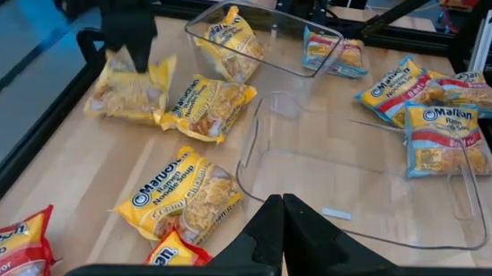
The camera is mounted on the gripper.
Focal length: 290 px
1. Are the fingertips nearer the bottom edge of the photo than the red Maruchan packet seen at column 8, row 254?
No.
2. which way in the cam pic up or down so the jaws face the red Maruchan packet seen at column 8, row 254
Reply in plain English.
In the camera picture, the vertical way to aim at the red Maruchan packet seen at column 8, row 254 is down.
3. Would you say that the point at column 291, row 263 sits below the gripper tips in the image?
Yes.
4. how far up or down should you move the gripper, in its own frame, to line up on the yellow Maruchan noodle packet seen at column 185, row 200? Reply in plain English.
The TCP, moving up or down in the tool frame to center on the yellow Maruchan noodle packet seen at column 185, row 200, needs to go 119 millimeters down.
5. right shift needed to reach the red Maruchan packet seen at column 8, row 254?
no
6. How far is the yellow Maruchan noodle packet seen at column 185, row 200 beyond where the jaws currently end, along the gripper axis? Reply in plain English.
To be level with the yellow Maruchan noodle packet seen at column 185, row 200, the gripper must still advance 220 millimeters.
